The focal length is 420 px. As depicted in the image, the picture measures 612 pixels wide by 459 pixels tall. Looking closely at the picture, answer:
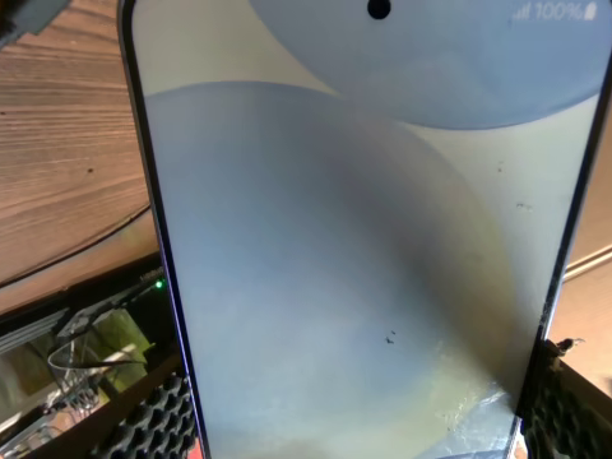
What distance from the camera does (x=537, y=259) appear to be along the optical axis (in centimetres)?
7.4

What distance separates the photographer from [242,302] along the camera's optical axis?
0.08 m

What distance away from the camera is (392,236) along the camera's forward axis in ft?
0.25

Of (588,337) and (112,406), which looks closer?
(112,406)

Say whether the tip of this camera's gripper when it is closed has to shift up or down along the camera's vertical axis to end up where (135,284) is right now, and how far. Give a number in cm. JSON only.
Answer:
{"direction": "down", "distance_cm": 2.9}

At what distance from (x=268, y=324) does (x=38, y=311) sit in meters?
0.41

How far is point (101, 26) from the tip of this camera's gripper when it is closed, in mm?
167

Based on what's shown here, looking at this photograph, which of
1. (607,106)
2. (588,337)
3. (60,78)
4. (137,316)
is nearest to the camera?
(607,106)

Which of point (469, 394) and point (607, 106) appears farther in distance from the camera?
point (469, 394)

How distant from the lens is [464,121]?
0.07 m

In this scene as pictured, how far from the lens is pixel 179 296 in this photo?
0.276ft

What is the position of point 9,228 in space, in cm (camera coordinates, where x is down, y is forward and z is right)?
(0.0, 27.3, -18.3)

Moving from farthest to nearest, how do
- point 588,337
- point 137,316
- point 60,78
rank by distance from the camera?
point 588,337, point 137,316, point 60,78

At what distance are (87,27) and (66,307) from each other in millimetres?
345

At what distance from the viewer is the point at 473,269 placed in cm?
7.6

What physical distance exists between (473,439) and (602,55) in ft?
0.27

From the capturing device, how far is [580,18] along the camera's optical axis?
0.190 ft

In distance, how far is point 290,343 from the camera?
3.42 inches

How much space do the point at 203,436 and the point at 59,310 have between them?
0.40 m

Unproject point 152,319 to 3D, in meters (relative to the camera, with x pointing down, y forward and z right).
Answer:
(0.105, 0.501, -0.178)

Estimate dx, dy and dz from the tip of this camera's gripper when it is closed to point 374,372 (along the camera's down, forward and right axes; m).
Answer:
(-0.003, -0.006, 0.007)

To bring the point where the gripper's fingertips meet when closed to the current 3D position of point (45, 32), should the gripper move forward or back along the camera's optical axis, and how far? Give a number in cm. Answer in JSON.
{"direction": "forward", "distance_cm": 6.7}

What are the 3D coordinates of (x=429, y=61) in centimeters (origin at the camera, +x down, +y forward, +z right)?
(-2.6, 6.3, 1.9)

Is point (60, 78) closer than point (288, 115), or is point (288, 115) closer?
point (288, 115)

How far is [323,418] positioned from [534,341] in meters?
0.05

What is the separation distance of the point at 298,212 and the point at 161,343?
47.2 centimetres

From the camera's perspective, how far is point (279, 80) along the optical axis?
0.220 ft
